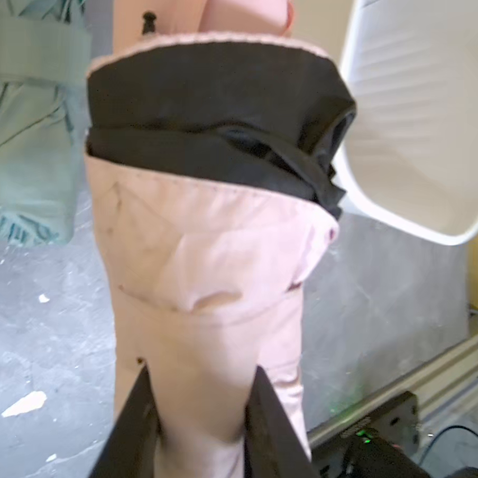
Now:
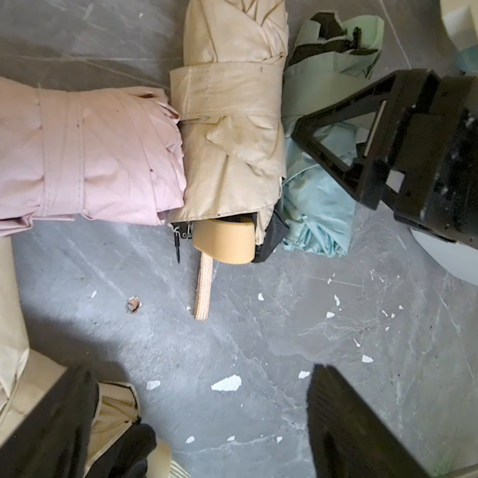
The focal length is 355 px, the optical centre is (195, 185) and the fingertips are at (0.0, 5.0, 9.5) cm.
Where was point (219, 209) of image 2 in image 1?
out of view
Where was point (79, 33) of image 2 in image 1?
out of view
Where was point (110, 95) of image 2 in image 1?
out of view
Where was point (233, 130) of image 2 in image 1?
out of view
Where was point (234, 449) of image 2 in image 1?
[60, 467]
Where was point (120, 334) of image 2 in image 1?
out of view
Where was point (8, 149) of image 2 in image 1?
out of view
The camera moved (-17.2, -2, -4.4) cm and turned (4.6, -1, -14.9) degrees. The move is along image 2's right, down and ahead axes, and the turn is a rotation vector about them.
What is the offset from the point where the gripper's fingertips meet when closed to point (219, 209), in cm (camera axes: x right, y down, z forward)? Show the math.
Match in image 1: out of view, so can't triangulate
Estimated depth ~ 20.5 cm
Right of the camera = (x - centre x) * depth / focal length = (219 - 195) * 20.5 / 355 = 1.4 cm
Down from the camera = (y - centre y) * depth / focal length = (209 - 185) * 20.5 / 355 = 1.4 cm
Offset = (right, down, depth) - fingertips = (1.4, 1.4, 20.5) - (0.0, 5.0, 9.5) = (1.4, -3.6, 11.0) cm
Would the fingertips close on that exact spot? no
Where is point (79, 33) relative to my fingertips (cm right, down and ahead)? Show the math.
Match in image 1: out of view, so can't triangulate
Estimated depth ~ 21.7 cm
Right of the camera ~ -7.1 cm
Down from the camera ~ -8.7 cm
Offset = (right, down, depth) - fingertips = (-7.1, -8.7, 21.7) - (0.0, 5.0, 9.5) = (-7.1, -13.7, 12.2) cm
Would the fingertips close on that exact spot? no
